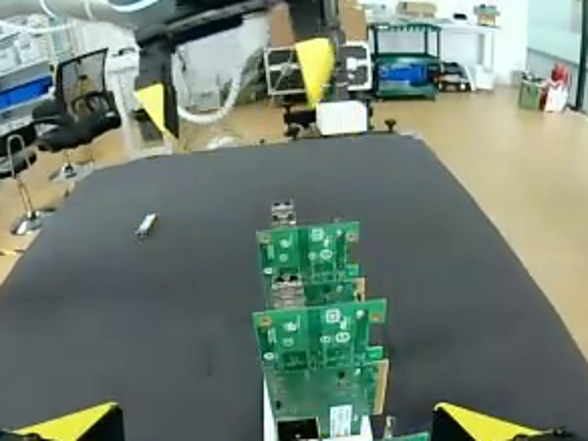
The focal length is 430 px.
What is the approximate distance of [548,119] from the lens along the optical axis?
314.9 centimetres

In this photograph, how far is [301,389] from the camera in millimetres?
226

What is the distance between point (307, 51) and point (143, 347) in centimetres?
30.6

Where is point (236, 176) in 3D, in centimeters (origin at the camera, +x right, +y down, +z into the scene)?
(-9.6, -7.5, 70.8)

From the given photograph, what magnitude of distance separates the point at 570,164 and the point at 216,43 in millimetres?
2841

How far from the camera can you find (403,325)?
1.253 ft

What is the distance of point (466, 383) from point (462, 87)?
404.3 cm

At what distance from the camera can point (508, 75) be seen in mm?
3996

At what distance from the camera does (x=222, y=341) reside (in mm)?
384

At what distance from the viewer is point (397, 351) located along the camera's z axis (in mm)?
355

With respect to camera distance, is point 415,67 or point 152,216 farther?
point 415,67

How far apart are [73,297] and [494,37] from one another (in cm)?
451.2

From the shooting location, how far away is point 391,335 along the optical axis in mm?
372

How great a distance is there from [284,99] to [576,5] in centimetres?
306.0

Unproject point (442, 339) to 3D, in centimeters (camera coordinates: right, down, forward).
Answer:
(13.5, 10.6, 36.0)

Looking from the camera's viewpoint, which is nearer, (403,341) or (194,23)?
(194,23)

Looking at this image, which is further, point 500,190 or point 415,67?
point 415,67

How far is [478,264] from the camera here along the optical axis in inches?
17.64

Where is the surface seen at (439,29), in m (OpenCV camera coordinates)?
(1.344, -1.814, 3.529)

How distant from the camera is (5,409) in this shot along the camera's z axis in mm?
311

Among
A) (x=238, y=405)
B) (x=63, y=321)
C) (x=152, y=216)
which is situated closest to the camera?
(x=238, y=405)

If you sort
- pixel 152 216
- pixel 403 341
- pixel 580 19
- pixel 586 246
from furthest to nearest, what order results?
pixel 580 19 > pixel 586 246 > pixel 152 216 > pixel 403 341

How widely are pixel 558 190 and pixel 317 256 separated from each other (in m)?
2.342
